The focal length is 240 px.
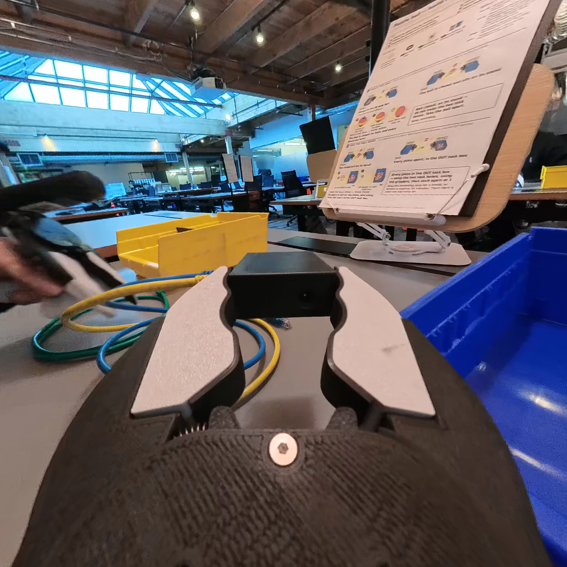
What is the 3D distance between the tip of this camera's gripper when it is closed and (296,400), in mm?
124

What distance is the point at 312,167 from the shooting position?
6.840 ft

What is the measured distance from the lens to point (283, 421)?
7.37 inches

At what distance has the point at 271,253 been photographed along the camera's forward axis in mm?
156

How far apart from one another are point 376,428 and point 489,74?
53.9 centimetres

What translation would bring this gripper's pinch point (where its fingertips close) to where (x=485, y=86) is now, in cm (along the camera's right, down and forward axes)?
(30.4, -28.9, 21.3)

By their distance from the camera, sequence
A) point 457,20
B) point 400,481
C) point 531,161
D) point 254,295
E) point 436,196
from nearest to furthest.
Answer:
point 400,481 < point 254,295 < point 436,196 < point 457,20 < point 531,161

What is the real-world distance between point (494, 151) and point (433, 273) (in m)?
0.195

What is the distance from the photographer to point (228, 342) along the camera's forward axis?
80 millimetres

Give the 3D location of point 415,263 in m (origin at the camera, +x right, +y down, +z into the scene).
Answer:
(0.264, -0.039, 0.477)

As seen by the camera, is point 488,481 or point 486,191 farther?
point 486,191

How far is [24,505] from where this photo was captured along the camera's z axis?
5.87 inches

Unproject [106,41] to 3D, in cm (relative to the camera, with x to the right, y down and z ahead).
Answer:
(-286.6, -390.7, 384.5)

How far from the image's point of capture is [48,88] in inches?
194.99

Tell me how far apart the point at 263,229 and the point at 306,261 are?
0.478 meters

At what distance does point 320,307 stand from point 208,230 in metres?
0.406

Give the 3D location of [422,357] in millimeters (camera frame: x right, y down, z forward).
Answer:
(44, 23, 75)

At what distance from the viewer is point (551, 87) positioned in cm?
30.6

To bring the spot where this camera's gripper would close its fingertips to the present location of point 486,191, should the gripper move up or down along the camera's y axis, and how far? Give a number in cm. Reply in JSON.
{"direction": "up", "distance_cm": 12.3}

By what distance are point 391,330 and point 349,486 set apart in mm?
52

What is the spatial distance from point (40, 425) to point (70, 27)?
598.5 cm

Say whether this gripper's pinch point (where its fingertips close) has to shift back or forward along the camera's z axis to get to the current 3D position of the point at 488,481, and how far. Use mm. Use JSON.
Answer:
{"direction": "back", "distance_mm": 96}

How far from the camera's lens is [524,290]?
0.279m

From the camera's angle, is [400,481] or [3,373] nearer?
[400,481]

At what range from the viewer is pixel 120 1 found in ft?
11.256

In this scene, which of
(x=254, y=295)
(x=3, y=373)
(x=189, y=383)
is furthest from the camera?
(x=3, y=373)

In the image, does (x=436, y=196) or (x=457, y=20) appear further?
(x=457, y=20)
